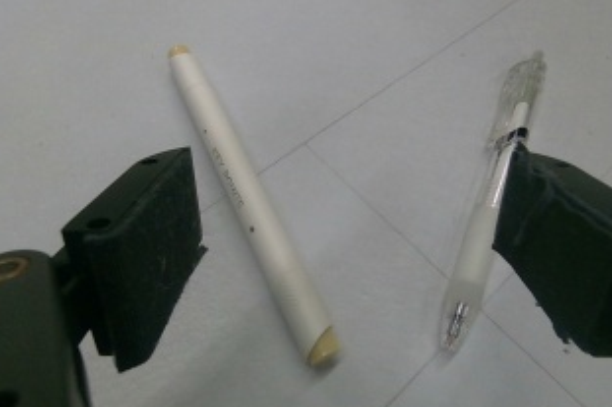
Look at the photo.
The thin white pen at pixel column 290, row 286 measures 1.2 cm across.
